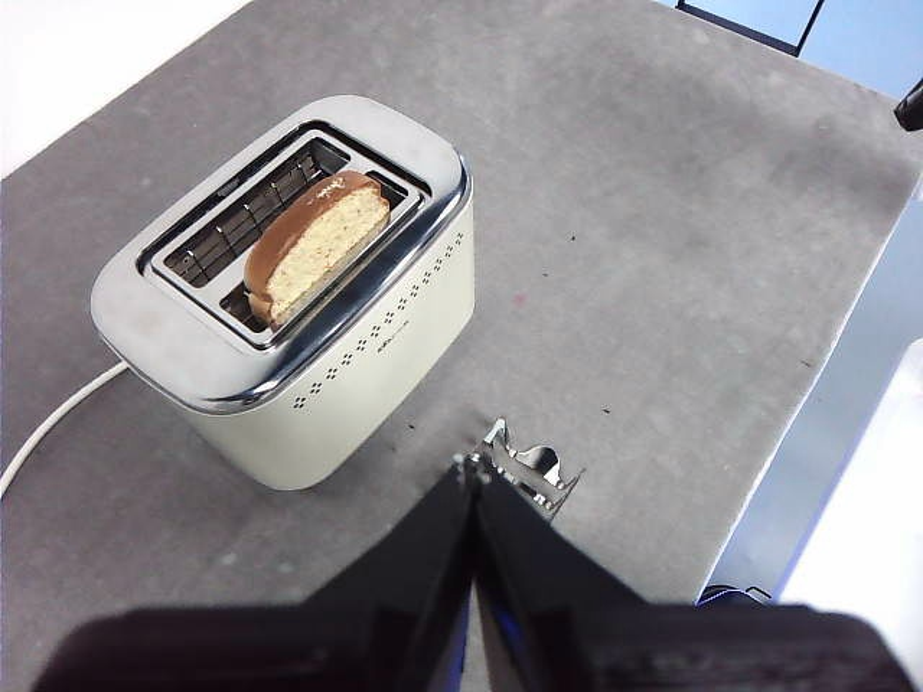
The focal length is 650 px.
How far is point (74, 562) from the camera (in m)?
0.508
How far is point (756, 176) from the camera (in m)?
0.685
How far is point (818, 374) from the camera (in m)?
0.571
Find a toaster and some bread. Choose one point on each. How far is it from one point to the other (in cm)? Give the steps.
Toaster: at (286, 397), depth: about 39.4 cm
Bread: at (335, 219), depth: about 42.2 cm
Difference in the image plane: about 11.5 cm
Depth difference = 42.2 - 39.4 = 2.8 cm
Total distance = sqrt(difference in the image plane^2 + depth difference^2) = sqrt(11.5^2 + 2.8^2) = 11.8 cm
